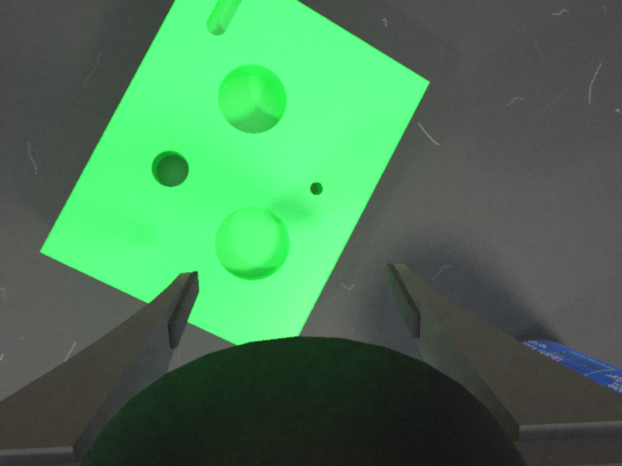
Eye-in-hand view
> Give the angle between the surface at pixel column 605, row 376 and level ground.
approximately 90 deg
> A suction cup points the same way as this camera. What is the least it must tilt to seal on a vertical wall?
approximately 79 deg
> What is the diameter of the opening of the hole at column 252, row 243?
approximately 1 in
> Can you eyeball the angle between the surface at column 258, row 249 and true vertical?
approximately 90 deg
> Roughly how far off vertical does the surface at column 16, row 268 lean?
approximately 90 deg
